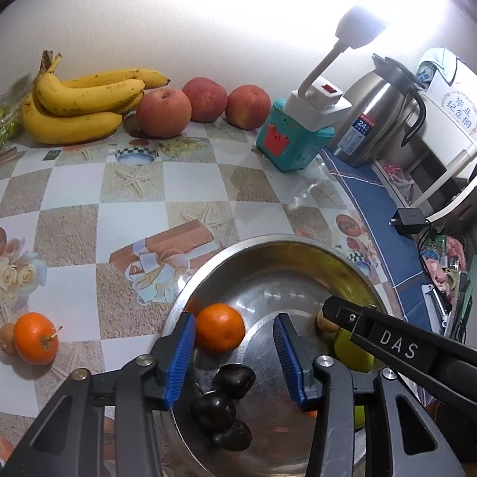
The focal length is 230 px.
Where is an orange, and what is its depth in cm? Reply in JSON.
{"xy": [219, 323], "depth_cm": 14.3}
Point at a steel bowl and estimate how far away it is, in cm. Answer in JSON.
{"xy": [268, 275], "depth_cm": 20.2}
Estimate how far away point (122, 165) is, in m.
0.212
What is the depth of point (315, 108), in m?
0.196
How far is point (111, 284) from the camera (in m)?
0.158
